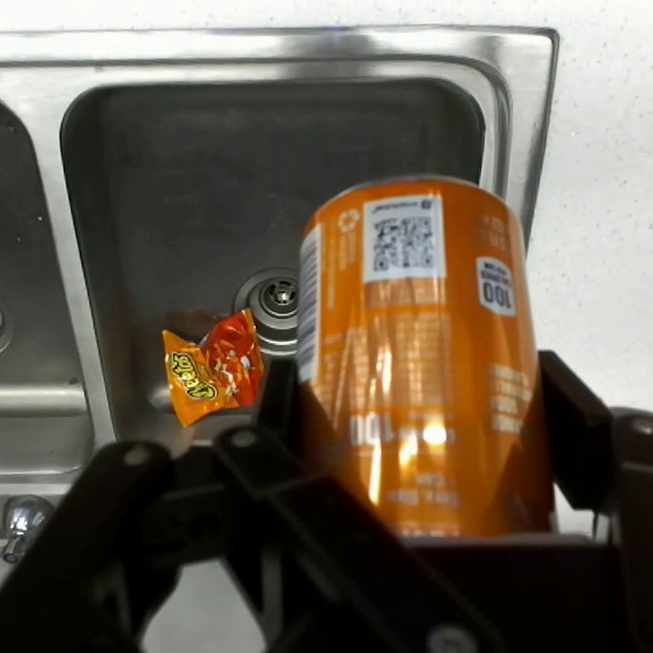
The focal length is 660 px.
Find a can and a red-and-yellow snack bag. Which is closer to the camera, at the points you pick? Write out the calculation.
Can: pixel (416, 363), depth ≈ 13.4 cm
Red-and-yellow snack bag: pixel (212, 366), depth ≈ 77.9 cm
Compare the depths: 13.4 < 77.9
Answer: can
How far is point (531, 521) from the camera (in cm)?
12.6
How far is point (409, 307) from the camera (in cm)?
13.9
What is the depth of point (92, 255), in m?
0.64
